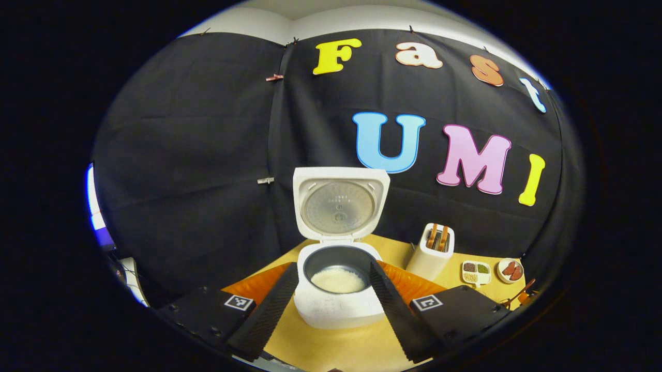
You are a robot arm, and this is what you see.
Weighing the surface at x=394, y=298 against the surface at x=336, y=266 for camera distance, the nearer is the surface at x=394, y=298.
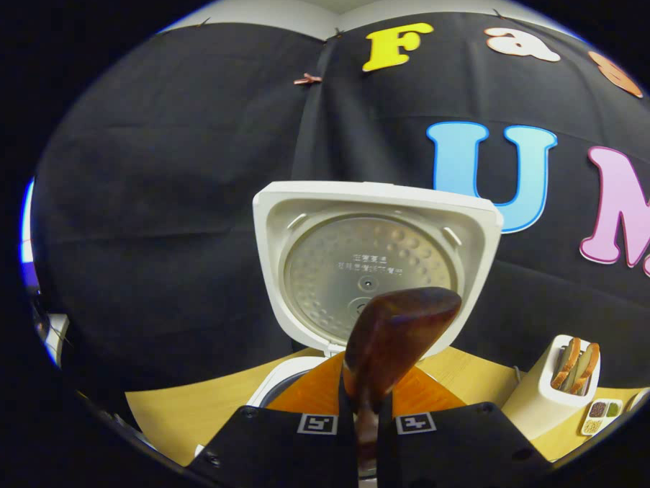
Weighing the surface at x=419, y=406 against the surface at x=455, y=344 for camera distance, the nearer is the surface at x=419, y=406.
